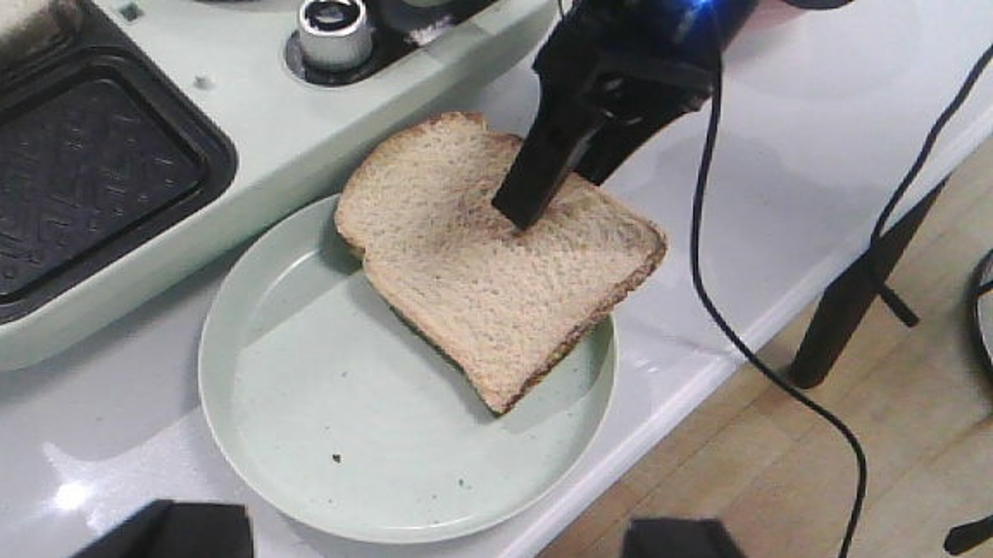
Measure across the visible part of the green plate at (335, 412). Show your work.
Physical size ≈ 17.6 cm
Edge pixels: (209, 312), (568, 471)
Apparent size = √((568 - 209)² + (471 - 312)²) = 393 px
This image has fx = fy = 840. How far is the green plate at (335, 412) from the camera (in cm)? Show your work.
Distance from the camera = focal length × physical size / apparent size = 840 × 17.6 / 393 = 37.6 cm
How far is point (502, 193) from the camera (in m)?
0.38
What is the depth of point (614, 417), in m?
0.38
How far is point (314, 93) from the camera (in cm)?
39.9
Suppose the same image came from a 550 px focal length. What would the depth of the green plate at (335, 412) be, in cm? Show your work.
Distance from the camera = focal length × physical size / apparent size = 550 × 17.6 / 393 = 24.6 cm
